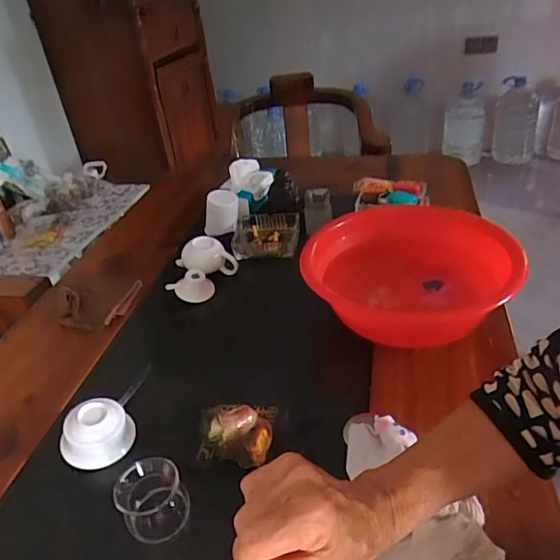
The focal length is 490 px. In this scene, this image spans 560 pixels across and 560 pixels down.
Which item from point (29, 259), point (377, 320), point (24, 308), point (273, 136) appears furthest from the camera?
point (273, 136)

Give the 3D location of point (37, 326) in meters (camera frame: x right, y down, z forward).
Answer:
(-0.381, 0.073, 0.774)

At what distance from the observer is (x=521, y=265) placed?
65.9 centimetres

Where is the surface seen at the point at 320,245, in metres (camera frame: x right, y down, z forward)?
(0.062, -0.053, 0.767)

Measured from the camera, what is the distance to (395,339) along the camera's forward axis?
24.85 inches

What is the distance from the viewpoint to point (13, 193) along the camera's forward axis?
4.943 feet

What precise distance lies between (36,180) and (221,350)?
1.135 m

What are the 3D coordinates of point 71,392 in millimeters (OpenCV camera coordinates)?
(-292, 157, 690)

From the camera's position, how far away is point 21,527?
1.660 feet

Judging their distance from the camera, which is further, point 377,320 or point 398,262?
point 398,262

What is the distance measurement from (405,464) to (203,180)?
955 millimetres

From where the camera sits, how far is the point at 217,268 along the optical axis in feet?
2.872

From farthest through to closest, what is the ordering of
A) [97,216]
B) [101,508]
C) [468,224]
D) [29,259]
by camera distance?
1. [97,216]
2. [29,259]
3. [468,224]
4. [101,508]

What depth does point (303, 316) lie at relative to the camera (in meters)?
0.789

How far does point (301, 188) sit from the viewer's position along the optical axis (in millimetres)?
1034

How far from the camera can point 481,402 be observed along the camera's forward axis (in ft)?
1.212

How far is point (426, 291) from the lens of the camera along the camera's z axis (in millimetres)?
729

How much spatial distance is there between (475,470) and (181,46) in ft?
6.505

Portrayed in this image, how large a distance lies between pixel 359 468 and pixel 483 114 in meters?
2.584

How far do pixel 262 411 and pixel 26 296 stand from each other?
65.6 centimetres

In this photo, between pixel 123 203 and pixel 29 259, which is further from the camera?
pixel 123 203

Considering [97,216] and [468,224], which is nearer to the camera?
[468,224]

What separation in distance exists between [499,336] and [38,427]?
63.1cm
